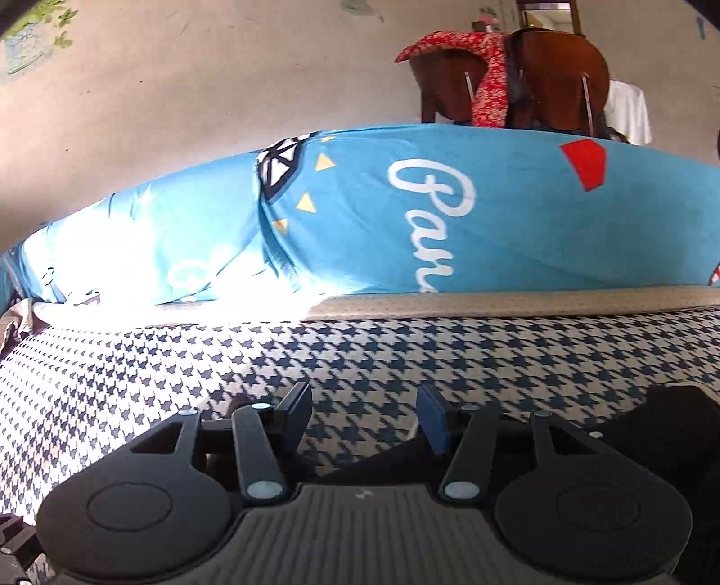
* **Euclidean the surface at [249, 64]–the surface at [570, 186]:** 100.7 centimetres
* **d_depth(the surface at [518, 52], the surface at [570, 186]):** 43.1 centimetres
* **sensor-to-surface at [609, 327] distance:** 25.7 centimetres
* **closest between the surface at [585, 447] and the surface at [249, 64]:** The surface at [585, 447]
* **the surface at [212, 234] distance from viewpoint:** 34.9 centimetres
